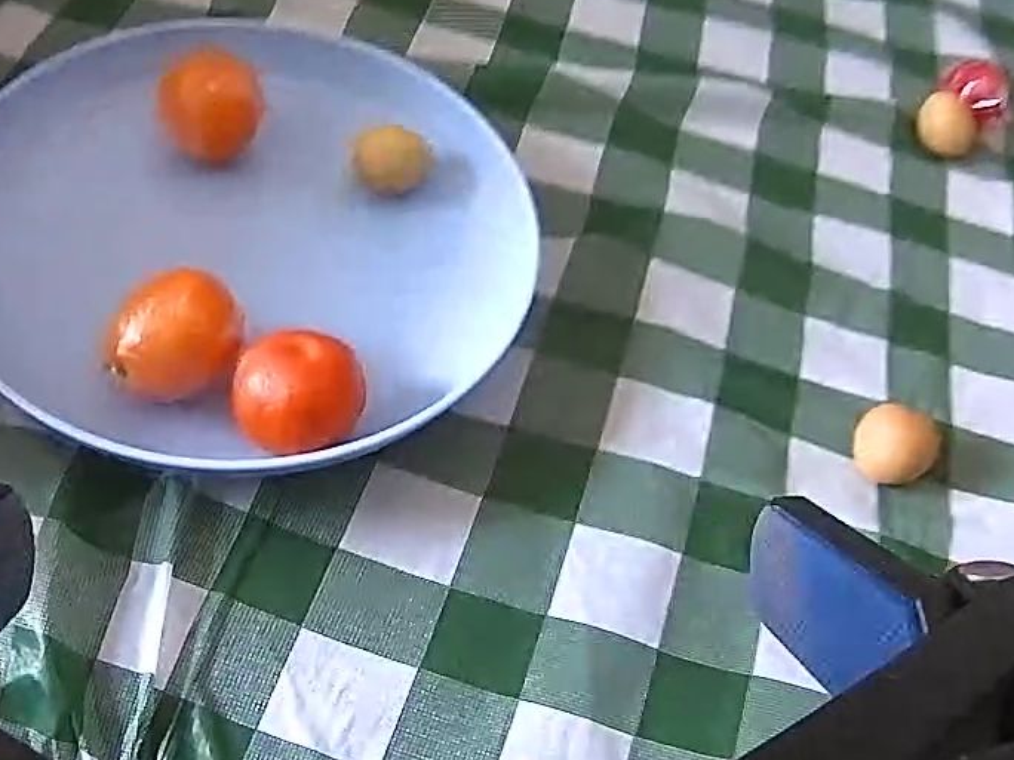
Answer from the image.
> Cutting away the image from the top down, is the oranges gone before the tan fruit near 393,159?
no
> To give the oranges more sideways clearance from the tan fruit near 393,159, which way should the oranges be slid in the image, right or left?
left
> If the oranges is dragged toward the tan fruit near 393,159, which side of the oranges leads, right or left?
right
